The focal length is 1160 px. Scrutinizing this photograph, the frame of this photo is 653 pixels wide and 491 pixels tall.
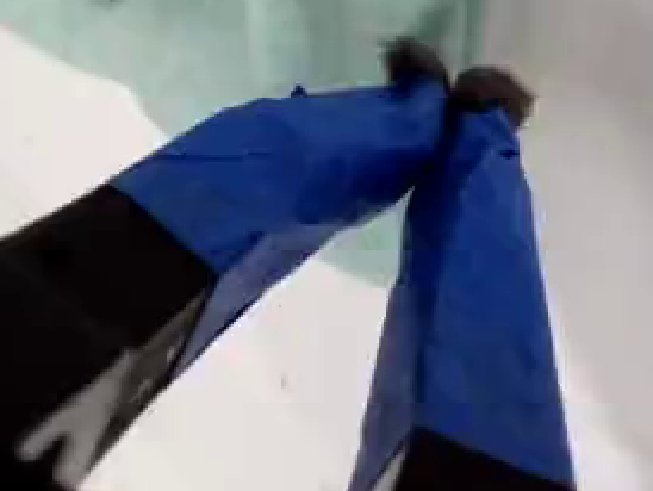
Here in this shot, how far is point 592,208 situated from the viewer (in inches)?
8.84

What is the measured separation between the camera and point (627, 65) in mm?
210

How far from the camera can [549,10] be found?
0.712 feet

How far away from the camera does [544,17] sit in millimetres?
218

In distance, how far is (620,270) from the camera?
225mm

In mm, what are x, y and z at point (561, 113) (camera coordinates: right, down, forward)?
(45, -26, 222)

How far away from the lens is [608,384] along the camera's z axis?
0.772ft

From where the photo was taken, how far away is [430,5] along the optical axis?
0.221 metres

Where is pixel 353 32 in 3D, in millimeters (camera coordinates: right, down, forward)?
(5, -41, 225)

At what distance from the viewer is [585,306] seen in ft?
0.764

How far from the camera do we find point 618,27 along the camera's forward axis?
0.687 feet
